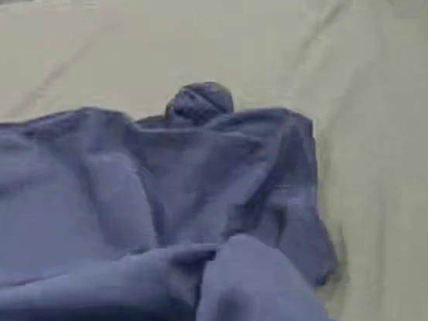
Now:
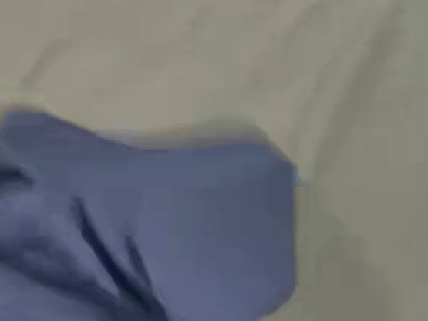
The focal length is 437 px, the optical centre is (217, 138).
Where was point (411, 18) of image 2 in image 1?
[376, 79]
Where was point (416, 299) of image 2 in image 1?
[389, 207]
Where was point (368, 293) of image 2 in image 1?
[360, 206]
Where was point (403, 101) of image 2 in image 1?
[372, 123]
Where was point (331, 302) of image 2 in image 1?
[341, 211]
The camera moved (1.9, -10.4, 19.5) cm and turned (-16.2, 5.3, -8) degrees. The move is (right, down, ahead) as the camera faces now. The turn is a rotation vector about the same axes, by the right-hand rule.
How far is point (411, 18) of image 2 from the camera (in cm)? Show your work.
Same point in image 1: (376, 79)
Lens distortion: too large to triangulate
Depth by eye ≈ 33.2 cm
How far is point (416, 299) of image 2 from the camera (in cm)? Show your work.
Same point in image 1: (389, 207)
Lens distortion: too large to triangulate
Depth by eye ≈ 18.7 cm
